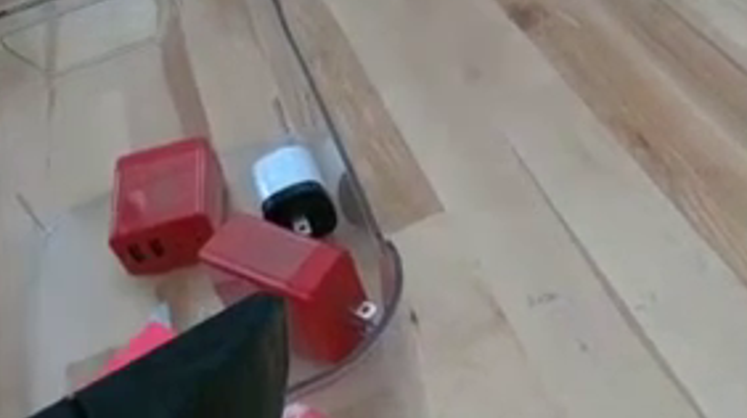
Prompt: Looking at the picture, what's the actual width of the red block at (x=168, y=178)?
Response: 0.050 m.

